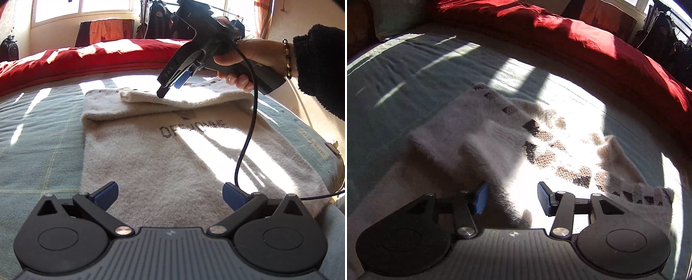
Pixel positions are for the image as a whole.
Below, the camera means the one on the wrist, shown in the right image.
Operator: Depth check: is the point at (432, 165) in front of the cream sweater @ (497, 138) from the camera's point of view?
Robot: Yes.
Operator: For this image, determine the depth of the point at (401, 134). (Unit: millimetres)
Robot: 243
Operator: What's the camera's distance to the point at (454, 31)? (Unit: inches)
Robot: 22.5
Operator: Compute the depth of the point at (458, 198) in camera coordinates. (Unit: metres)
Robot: 0.089
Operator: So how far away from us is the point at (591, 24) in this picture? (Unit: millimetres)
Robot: 1003
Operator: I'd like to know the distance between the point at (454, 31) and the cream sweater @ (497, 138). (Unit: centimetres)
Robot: 68.0
